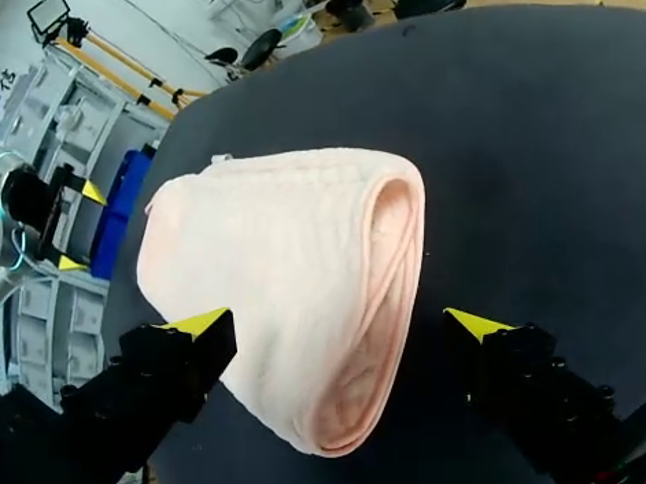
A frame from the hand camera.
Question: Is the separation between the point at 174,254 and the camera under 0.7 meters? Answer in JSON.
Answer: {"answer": true}

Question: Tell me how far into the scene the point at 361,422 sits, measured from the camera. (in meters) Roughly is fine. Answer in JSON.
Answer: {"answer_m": 0.14}

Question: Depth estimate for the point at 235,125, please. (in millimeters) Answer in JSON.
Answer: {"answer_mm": 387}

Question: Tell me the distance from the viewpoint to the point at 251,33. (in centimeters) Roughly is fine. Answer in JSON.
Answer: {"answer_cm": 192}

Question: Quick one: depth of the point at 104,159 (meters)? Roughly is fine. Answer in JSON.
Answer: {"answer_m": 1.61}

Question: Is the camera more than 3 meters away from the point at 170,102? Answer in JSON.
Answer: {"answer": false}

